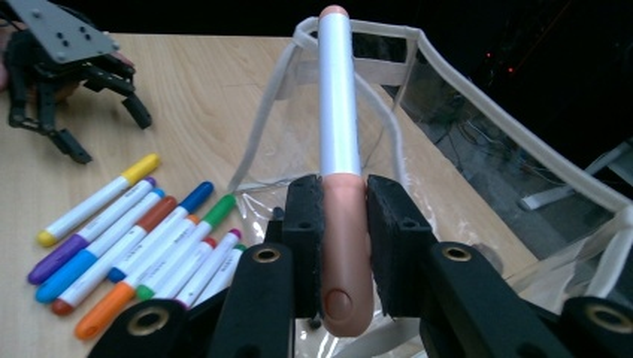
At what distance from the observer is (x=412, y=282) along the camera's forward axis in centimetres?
7.8

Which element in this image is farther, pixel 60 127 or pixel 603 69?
pixel 603 69

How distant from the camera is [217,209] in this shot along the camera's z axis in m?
0.343

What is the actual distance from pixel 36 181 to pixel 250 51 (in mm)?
392

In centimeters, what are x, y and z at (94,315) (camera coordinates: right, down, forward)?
(-17.2, 10.6, 25.1)

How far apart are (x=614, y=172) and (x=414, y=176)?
1670 mm

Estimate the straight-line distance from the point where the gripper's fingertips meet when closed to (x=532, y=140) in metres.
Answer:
0.182

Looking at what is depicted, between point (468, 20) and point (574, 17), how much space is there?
1.799ft

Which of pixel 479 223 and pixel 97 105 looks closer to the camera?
pixel 97 105

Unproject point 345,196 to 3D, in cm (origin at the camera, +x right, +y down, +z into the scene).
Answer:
(1.0, 0.5, 10.5)

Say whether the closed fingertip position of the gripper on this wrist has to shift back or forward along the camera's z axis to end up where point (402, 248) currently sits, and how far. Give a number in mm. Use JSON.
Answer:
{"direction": "back", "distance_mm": 36}

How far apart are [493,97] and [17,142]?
2.113 metres

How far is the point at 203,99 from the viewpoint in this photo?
0.473 metres

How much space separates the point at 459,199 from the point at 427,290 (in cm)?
45.3

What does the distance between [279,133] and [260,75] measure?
150mm

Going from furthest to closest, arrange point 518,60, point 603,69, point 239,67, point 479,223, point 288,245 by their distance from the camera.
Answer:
point 518,60 → point 603,69 → point 239,67 → point 479,223 → point 288,245

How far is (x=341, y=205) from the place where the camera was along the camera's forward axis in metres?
0.103

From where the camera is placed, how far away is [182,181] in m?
0.372

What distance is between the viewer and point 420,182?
483 mm

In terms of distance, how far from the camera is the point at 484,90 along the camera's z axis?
1.834 meters

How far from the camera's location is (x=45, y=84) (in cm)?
32.3

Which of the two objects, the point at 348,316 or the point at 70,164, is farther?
the point at 70,164

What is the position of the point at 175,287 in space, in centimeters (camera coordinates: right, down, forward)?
(-12.2, 9.3, 28.2)

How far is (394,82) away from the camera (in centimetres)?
35.2

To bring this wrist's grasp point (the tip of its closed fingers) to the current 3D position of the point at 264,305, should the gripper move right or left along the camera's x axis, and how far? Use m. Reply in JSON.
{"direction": "left", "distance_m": 0.018}

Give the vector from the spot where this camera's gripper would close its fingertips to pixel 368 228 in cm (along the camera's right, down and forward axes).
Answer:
(0.8, 0.7, -0.9)

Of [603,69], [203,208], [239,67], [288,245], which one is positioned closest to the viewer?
[288,245]
